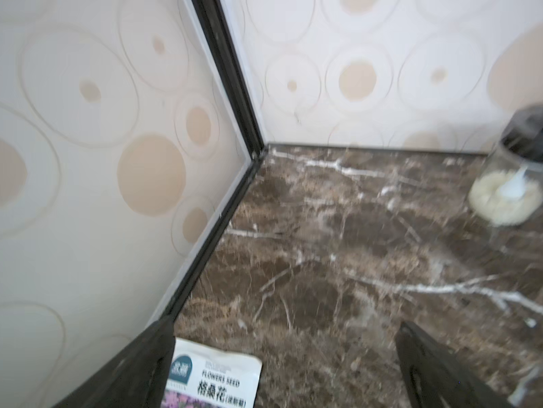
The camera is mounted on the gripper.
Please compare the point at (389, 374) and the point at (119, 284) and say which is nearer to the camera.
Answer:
point at (389, 374)
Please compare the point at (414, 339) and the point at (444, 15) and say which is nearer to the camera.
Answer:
point at (414, 339)
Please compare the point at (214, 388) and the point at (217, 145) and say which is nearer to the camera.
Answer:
point at (214, 388)
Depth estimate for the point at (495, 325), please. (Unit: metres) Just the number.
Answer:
0.205
